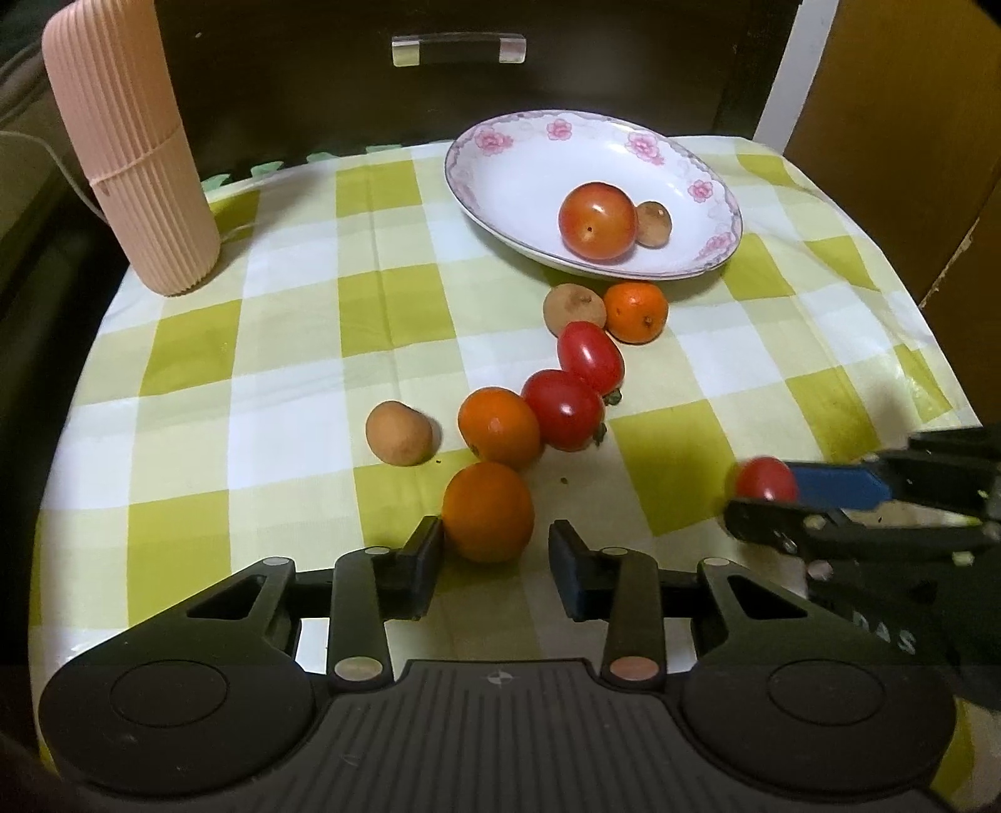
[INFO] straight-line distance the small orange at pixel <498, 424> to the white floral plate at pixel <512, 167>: 20.8 cm
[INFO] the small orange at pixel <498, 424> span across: 2.7 cm
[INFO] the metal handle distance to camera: 23.7 cm
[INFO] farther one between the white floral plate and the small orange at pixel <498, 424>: The white floral plate
